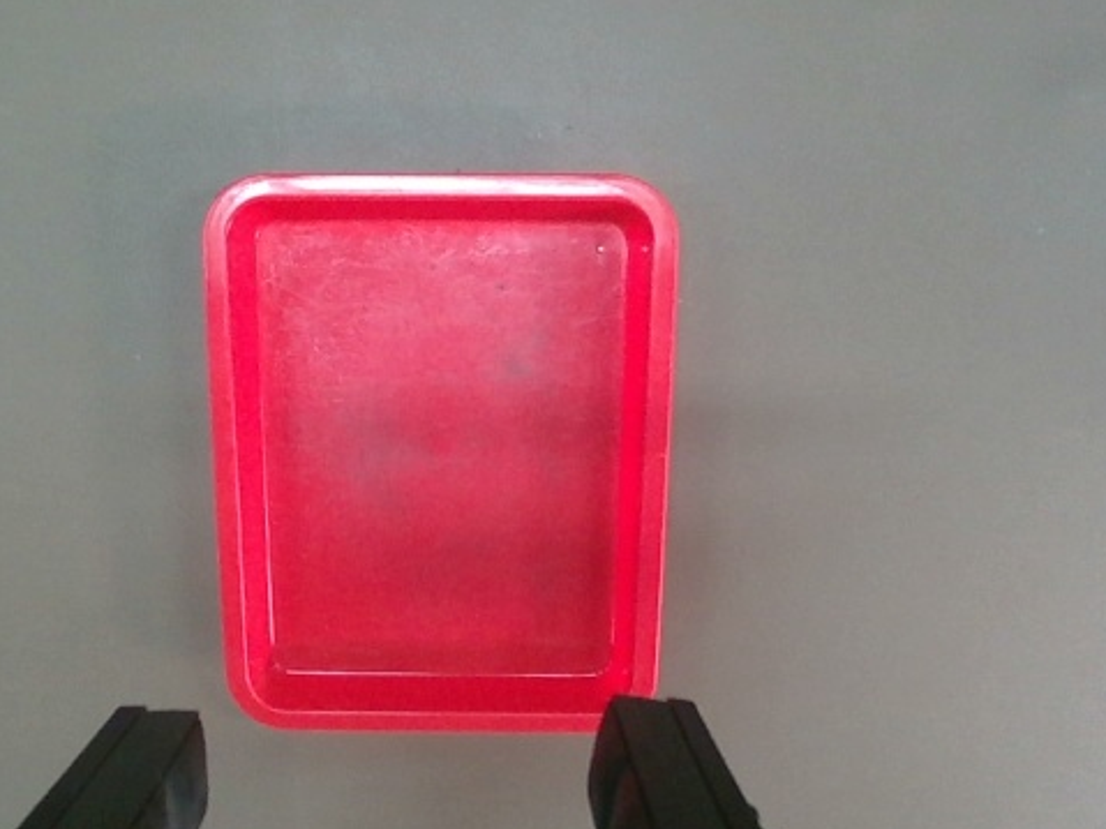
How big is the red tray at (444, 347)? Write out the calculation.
Actual size ~ 33.1 cm
Edge pixels: (441, 176), (441, 728)
Apparent size = 728 - 176 = 552 px
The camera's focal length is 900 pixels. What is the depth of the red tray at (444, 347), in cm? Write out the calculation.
Distance = focal length * actual size / apparent size = 900 * 33.1 / 552 = 54.0 cm
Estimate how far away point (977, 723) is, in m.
0.58
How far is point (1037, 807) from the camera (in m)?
0.59
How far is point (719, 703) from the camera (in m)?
0.58
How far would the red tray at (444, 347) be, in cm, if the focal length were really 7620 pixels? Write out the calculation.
Distance = focal length * actual size / apparent size = 7620 * 33.1 / 552 = 456.9 cm
